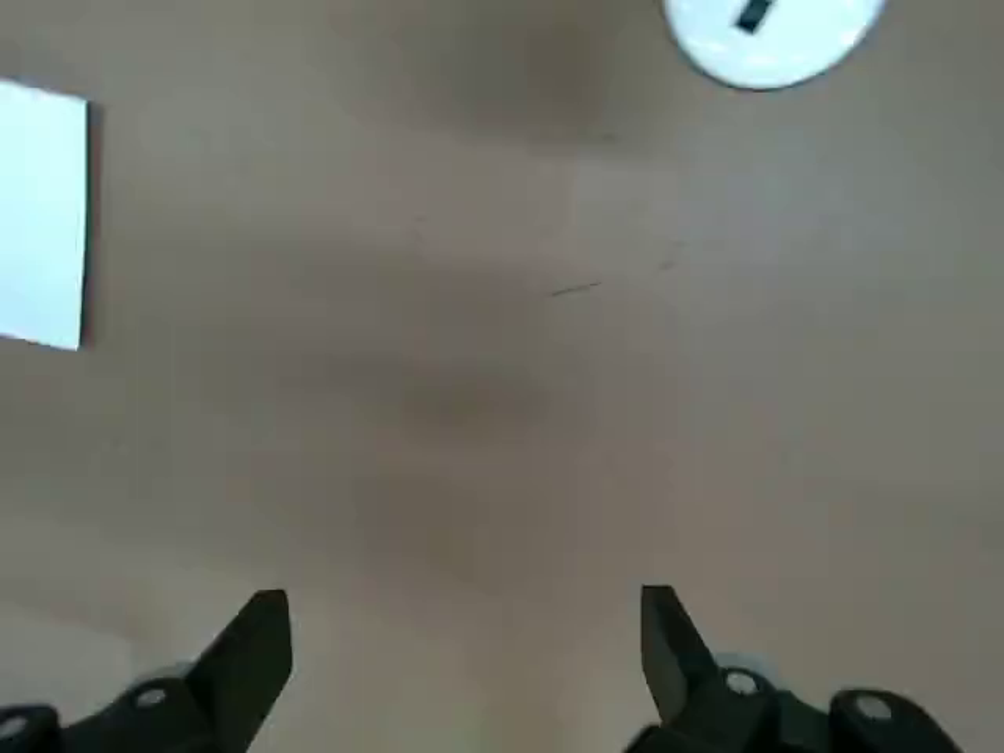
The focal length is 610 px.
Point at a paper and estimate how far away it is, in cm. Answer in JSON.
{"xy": [43, 212], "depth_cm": 52.3}
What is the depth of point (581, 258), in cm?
46.3
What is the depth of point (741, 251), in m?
0.443
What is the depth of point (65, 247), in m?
0.527
